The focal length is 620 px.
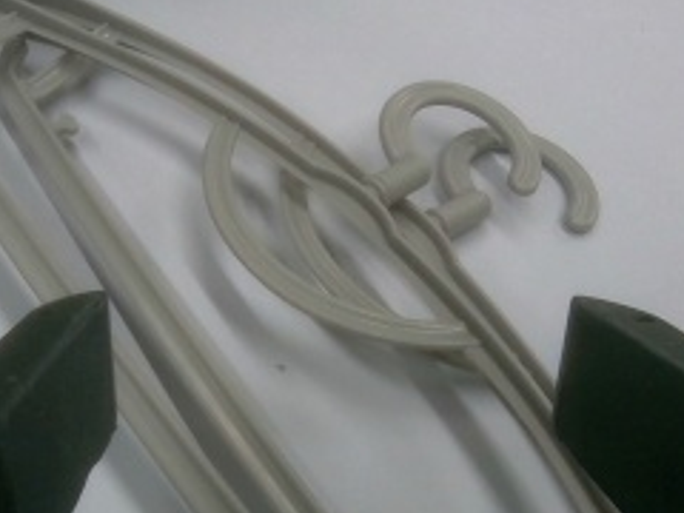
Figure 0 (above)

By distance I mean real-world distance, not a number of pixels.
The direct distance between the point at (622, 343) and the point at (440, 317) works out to 5.1 inches.
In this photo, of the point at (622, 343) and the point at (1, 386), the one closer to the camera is the point at (1, 386).
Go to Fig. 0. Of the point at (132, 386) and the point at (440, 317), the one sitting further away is the point at (440, 317).
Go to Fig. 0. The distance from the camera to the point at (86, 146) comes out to 9.4 inches.
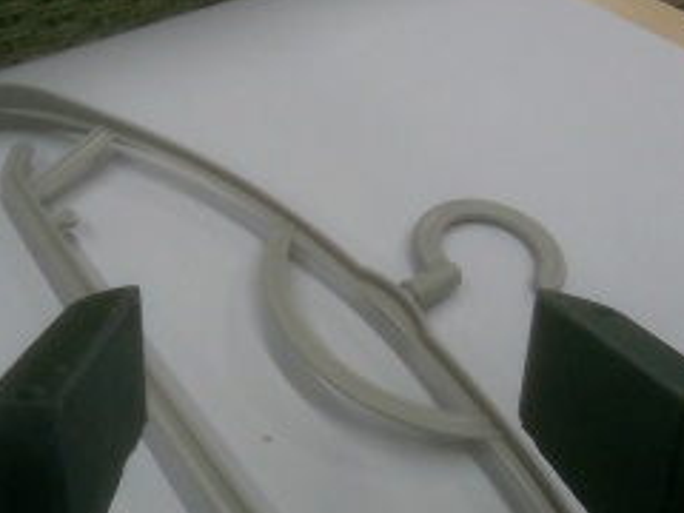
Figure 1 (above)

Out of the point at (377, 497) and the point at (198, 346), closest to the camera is the point at (377, 497).
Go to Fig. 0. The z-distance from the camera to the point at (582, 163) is 10.9 inches.
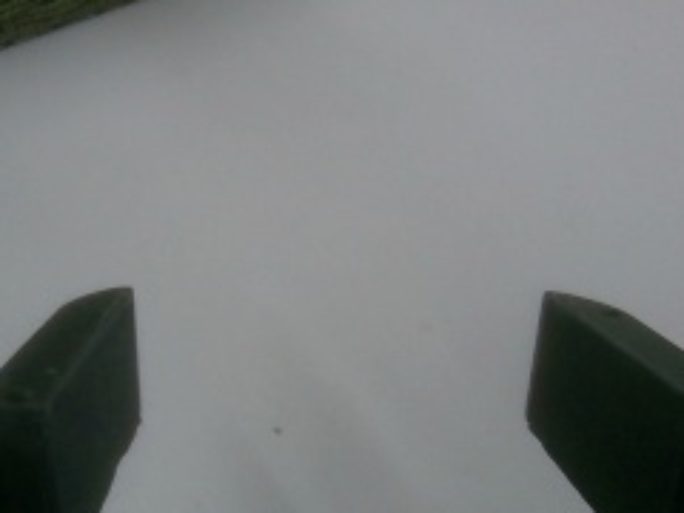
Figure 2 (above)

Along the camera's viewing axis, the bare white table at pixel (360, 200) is 10.3 inches out.
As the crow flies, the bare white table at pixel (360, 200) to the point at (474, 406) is 3.9 inches.
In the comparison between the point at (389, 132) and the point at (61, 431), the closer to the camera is the point at (61, 431).
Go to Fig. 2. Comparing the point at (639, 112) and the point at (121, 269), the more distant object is the point at (639, 112).
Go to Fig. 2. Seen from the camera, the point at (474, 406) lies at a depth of 7.9 inches.
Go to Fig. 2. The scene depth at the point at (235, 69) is 12.6 inches.
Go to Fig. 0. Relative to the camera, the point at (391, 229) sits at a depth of 8.5 inches.
